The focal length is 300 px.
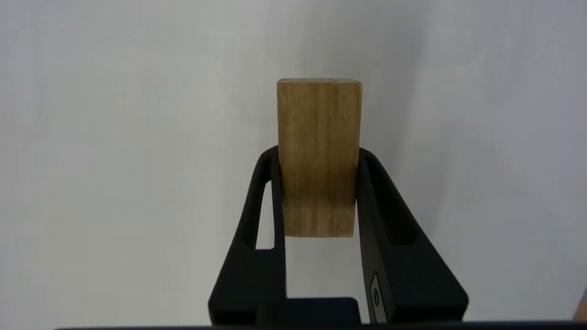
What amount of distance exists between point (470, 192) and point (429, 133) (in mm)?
45

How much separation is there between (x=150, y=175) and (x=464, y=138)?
181 millimetres

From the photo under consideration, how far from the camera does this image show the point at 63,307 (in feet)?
0.674

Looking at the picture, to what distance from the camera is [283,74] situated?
0.506ft

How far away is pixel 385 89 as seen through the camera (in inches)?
6.13

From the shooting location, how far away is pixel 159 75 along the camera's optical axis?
0.155m

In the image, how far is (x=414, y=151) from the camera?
0.166 metres

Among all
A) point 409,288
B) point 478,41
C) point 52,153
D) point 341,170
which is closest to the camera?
point 409,288

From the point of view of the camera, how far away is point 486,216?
17.8 cm

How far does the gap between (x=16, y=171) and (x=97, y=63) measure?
0.086 metres

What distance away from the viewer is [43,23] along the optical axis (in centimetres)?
14.8

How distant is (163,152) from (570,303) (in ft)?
0.915

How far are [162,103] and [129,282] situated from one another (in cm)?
12.5

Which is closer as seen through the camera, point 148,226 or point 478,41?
point 478,41

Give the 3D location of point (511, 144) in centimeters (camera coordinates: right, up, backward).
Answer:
(11.9, 1.4, -16.4)

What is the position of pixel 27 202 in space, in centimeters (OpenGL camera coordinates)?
(-16.6, -2.1, -18.0)

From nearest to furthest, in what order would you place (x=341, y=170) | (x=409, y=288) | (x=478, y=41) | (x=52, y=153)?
(x=409, y=288)
(x=341, y=170)
(x=478, y=41)
(x=52, y=153)

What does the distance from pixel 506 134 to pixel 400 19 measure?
8.6cm

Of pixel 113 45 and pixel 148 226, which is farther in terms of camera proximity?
pixel 148 226

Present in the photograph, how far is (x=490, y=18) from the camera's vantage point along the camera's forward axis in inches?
5.68

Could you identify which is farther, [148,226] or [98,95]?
[148,226]

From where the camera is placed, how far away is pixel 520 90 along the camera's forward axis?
155 mm

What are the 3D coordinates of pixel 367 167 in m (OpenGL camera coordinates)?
(0.024, 0.000, -0.104)
